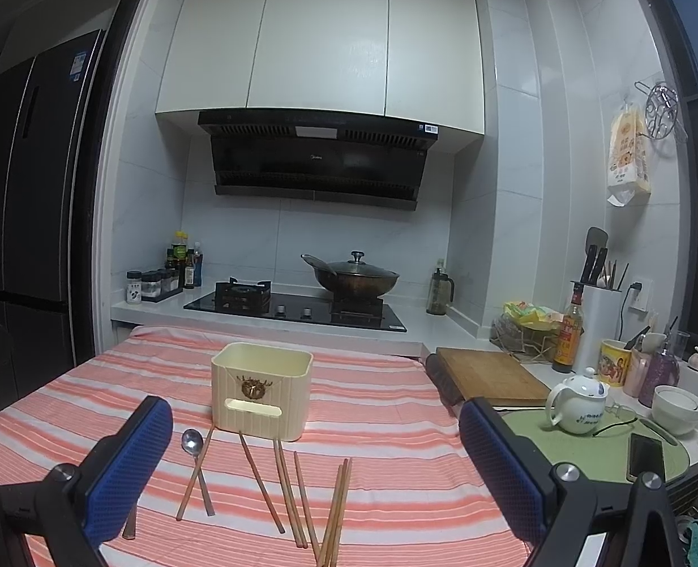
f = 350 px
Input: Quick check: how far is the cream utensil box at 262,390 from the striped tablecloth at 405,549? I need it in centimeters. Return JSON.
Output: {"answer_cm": 32.0}
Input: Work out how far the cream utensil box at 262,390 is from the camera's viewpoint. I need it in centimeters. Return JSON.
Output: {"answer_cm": 51.4}
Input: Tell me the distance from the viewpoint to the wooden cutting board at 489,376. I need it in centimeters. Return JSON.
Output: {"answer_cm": 70.9}
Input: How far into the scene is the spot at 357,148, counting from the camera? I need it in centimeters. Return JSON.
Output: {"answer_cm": 130.4}
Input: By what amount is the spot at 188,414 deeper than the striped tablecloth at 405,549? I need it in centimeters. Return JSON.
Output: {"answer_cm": 23.6}
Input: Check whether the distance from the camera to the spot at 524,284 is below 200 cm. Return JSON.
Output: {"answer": true}
